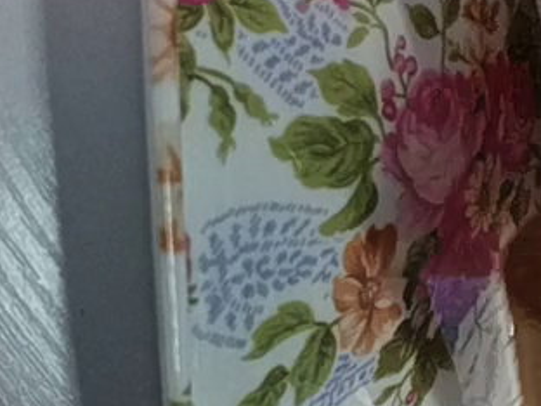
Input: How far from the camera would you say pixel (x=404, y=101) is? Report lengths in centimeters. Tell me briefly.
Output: 10.4 centimetres from the camera.
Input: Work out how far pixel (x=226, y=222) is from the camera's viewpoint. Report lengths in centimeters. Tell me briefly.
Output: Roughly 8.4 centimetres from the viewpoint.
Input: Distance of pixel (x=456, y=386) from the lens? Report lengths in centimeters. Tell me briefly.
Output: I'd say 14.1 centimetres.
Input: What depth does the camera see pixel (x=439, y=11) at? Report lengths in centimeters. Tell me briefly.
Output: Its depth is about 10.7 centimetres.
